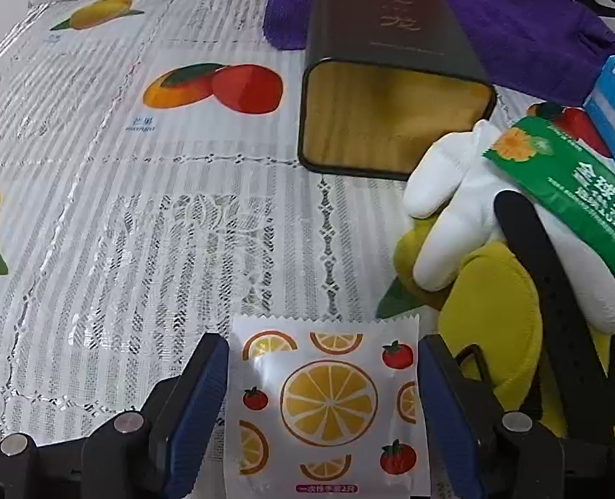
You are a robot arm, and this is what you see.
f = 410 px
Q1. Compute the depth difference, the spot at column 403, row 70 minus the spot at column 255, row 384. No need to be exact. Answer in a sentence.
A1. The front-to-back separation from the spot at column 255, row 384 back to the spot at column 403, row 70 is 2 cm.

Q2. Estimate the distance from the camera to the spot at column 297, row 155. No need to be exact. Answer in a sentence.
A2. The range from the camera to the spot at column 297, row 155 is 20 cm.

Q3. Distance of the spot at column 343, row 148 from the lens? No need to be exact. Answer in a sentence.
A3. The spot at column 343, row 148 lies at roughly 18 cm from the camera.

